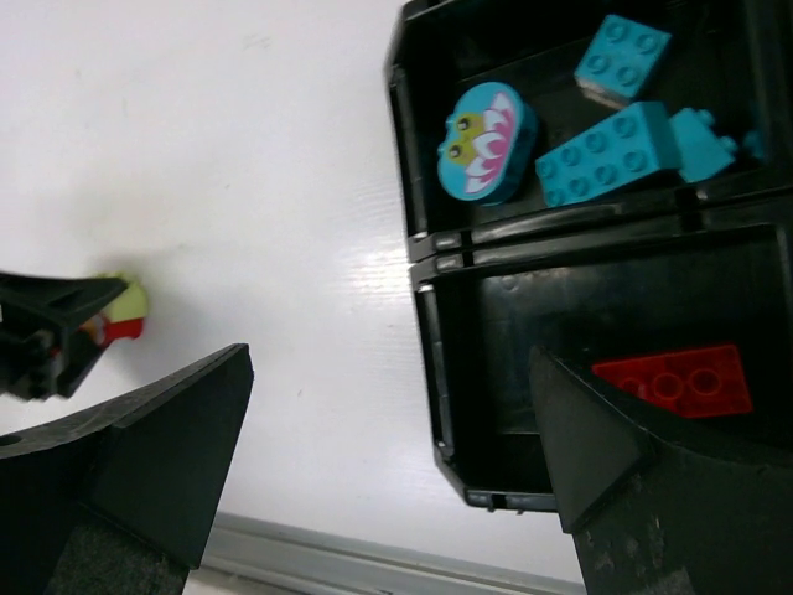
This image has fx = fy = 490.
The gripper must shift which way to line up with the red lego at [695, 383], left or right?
right
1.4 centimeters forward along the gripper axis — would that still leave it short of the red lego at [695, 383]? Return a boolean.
True
